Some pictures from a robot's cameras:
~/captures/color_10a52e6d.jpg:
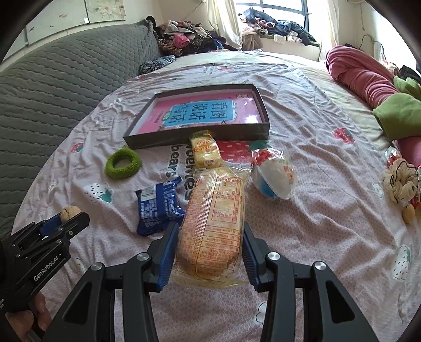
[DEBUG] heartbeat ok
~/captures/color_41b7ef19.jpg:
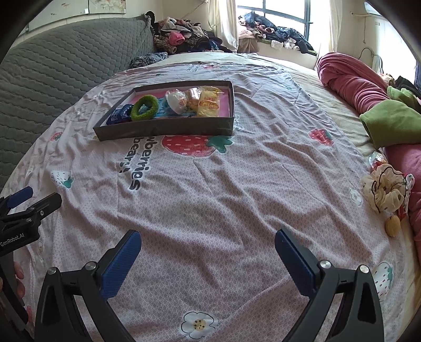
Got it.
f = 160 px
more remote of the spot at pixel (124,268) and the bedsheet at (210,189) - The bedsheet at (210,189).
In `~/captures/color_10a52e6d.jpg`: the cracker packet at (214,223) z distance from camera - 9.4 centimeters.
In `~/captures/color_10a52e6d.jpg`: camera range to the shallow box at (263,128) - 25.8 centimeters.
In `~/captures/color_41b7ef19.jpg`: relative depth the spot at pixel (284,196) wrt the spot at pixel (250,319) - 7.0 centimeters.
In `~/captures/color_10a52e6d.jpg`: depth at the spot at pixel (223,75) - 49.8 centimeters.
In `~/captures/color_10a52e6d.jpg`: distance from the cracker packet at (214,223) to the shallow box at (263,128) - 22.1 centimeters.
